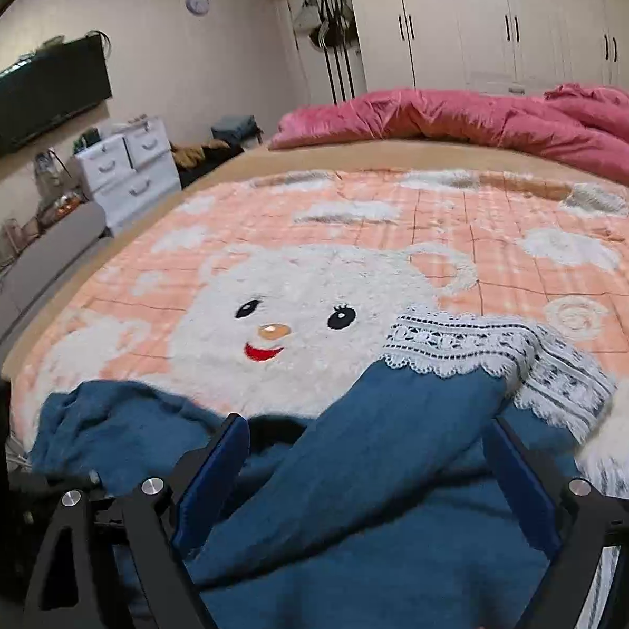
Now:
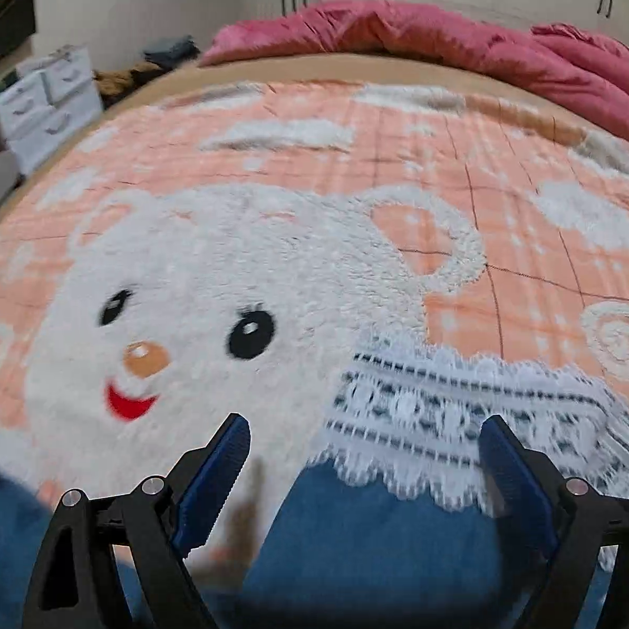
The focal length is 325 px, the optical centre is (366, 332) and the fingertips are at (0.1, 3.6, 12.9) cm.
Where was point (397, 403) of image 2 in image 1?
[418, 335]
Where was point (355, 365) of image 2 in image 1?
[397, 321]
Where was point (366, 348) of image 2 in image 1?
[403, 313]
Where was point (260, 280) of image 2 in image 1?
[346, 293]
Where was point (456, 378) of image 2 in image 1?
[448, 324]
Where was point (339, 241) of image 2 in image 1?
[391, 274]
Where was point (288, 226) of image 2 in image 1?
[361, 267]
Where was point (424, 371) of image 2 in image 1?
[432, 321]
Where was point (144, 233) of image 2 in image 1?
[264, 269]
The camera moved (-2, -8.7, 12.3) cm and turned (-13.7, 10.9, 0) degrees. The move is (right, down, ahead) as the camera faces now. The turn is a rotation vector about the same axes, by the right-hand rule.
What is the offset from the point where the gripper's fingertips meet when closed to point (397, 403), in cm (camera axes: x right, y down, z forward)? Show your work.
Same point in image 1: (418, 335)
Lens distortion: small
Corrected for the turn = (418, 335) rotated by (13.7, -10.9, 0) degrees = (356, 256)
Parallax in y = 256 - 403 = -147 px
Pixels from centre = 256 - 332 = -76 px
Depth = (focal length * move down - pixels from centre * move ahead) / parallax = (325 * (-8.7) - (-76) * 12.3) / (-147) = (-2827.5 - (-934.8)) / (-147) = -1892.7 / (-147) = 12.9 cm
Right of the camera = (x - centre x) * depth / focal length = (397 - 366) * 12.9 / 325 = 1.2 cm
Down from the camera = (y - centre y) * depth / focal length = (403 - 332) * 12.9 / 325 = 2.8 cm
Offset = (right, down, depth) - fingertips = (1.2, 2.8, 12.9) - (0.1, 3.6, 12.9) = (1.1, -0.8, 0.0) cm
Between the fingers? yes
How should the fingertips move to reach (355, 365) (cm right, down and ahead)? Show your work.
Same point in image 1: (397, 321)
Lens distortion: small
Corrected for the turn = (397, 321) rotated by (13.7, -10.9, 0) degrees = (335, 241)
Parallax in y = 241 - 365 = -124 px
Pixels from centre = 241 - 332 = -91 px
Depth = (focal length * move down - pixels from centre * move ahead) / parallax = (325 * (-8.7) - (-91) * 12.3) / (-124) = (-2827.5 - (-1119.3)) / (-124) = -1708.2 / (-124) = 13.8 cm
Right of the camera = (x - centre x) * depth / focal length = (355 - 366) * 13.8 / 325 = -0.5 cm
Down from the camera = (y - centre y) * depth / focal length = (365 - 332) * 13.8 / 325 = 1.4 cm
Offset = (right, down, depth) - fingertips = (-0.5, 1.4, 13.8) - (0.1, 3.6, 12.9) = (-0.6, -2.2, 0.9) cm
Between the fingers? no
